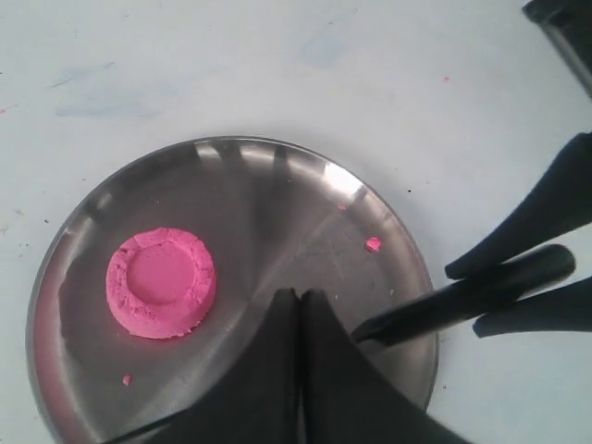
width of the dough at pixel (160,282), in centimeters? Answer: 6.5 cm
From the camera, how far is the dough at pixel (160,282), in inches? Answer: 11.1 in
